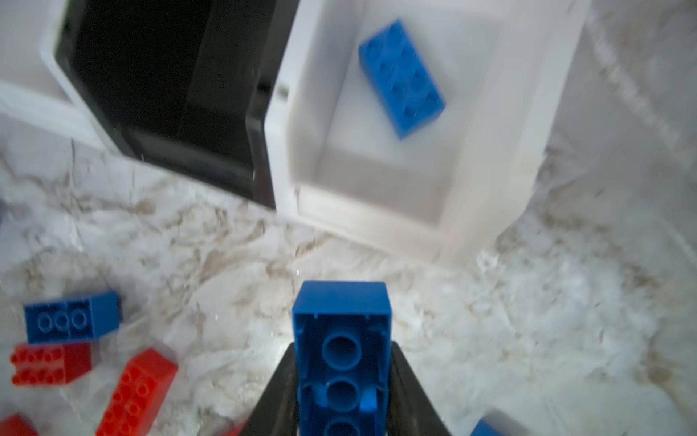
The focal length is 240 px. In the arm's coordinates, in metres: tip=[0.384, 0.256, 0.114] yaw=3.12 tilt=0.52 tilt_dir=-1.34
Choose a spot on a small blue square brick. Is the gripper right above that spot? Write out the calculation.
Small blue square brick: at (69, 320)
Where the gripper would land: (340, 355)
Offset right in the image ≈ -0.233 m
Offset up in the image ≈ -0.023 m (measured in the arm's xy plane; from this camera angle, the point appears above the landing spot)
Image right, in the arm's axes = (cos(yaw), sin(yaw)) = (cos(3.12), sin(3.12)) = (-1.000, 0.022)
Image up, in the arm's axes = (-sin(yaw), cos(yaw)) = (-0.022, -1.000)
Move = offset right × image right + offset up × image up = -0.233 × (-1.000, 0.022) + (-0.023) × (-0.022, -1.000) = (0.234, 0.018) m
Goal = tip + move = (0.384, 0.256) + (0.234, 0.018) = (0.618, 0.274) m
Distance to move = √(0.234² + 0.018²) = 0.235 m
Lined up (within 0.02 m)? 0.235 ≥ 0.02, so no
